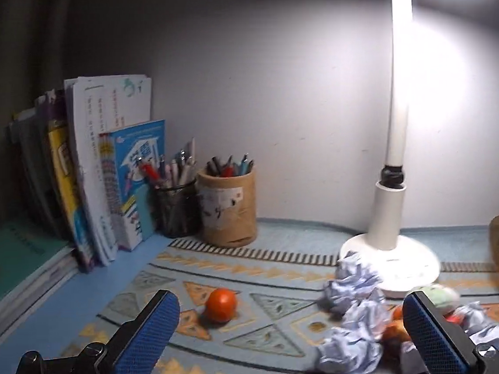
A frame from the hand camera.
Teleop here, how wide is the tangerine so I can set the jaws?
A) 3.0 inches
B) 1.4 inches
B
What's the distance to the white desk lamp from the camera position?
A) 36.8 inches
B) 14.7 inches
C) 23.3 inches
B
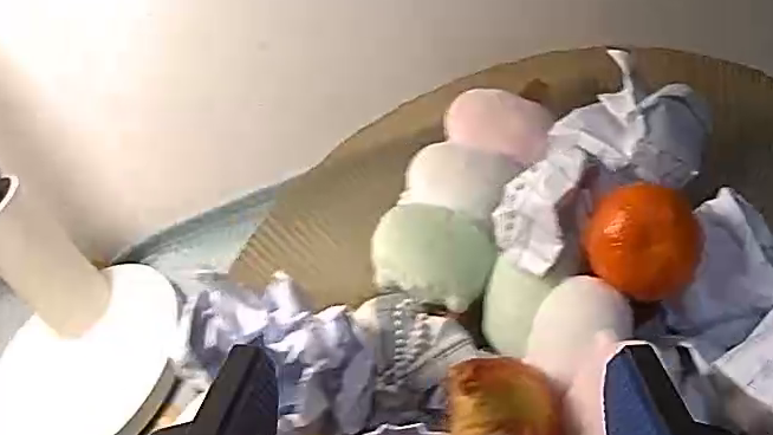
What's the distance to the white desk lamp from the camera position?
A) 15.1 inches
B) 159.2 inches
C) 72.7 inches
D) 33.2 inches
A
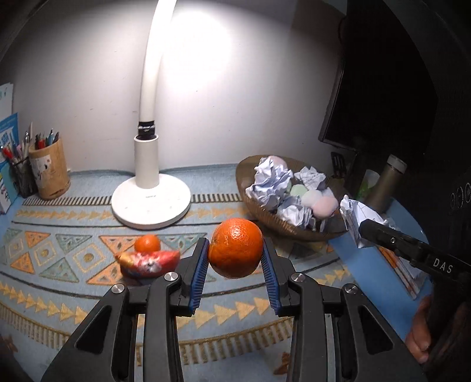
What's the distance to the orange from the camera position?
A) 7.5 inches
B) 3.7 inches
B
